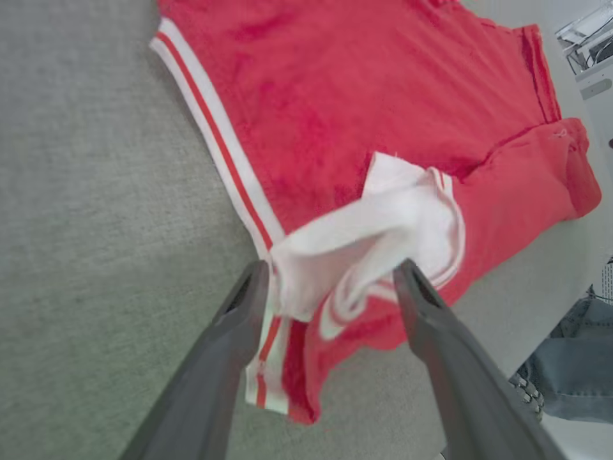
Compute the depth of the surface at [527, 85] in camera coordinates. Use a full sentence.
The distance between the camera and the surface at [527, 85] comes out to 30 centimetres.
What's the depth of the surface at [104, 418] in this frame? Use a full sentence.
The range from the camera to the surface at [104, 418] is 11 centimetres.
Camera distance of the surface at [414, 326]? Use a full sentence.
The z-distance from the camera to the surface at [414, 326] is 8 centimetres.
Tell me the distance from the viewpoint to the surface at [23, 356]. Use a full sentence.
The picture puts the surface at [23, 356] at a depth of 11 centimetres.
